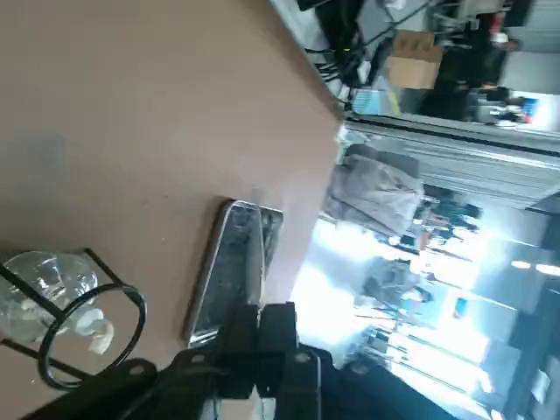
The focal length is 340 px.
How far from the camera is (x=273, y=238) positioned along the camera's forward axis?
700mm

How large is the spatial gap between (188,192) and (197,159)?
0.156ft

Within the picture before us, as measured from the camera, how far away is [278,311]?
13.3 cm

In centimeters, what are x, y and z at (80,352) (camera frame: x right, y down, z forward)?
(-23.3, 15.9, 38.5)

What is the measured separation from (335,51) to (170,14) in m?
0.418

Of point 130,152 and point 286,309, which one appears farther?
point 130,152

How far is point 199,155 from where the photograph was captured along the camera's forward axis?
46.8 cm

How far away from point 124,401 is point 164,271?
1.339 feet

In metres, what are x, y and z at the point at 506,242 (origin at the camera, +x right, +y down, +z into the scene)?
(3.471, 0.454, 5.212)

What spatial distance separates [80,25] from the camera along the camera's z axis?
295 millimetres

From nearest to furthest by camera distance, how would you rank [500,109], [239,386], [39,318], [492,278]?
[239,386], [39,318], [500,109], [492,278]

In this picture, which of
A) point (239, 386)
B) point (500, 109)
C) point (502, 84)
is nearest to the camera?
point (239, 386)

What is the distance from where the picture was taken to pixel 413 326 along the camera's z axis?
5.664 meters

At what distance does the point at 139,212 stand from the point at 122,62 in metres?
0.165

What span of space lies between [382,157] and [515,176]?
3.190 metres

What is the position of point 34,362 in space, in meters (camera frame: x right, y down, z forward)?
(-0.253, 0.152, 0.342)

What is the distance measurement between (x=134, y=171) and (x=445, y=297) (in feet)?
19.697

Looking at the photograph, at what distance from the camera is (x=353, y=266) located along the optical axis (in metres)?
4.719

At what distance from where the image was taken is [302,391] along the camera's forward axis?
0.083 meters

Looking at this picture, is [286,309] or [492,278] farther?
[492,278]

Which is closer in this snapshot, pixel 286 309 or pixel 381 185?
pixel 286 309

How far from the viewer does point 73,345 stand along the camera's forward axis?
1.228ft

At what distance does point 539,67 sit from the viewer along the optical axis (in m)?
4.759
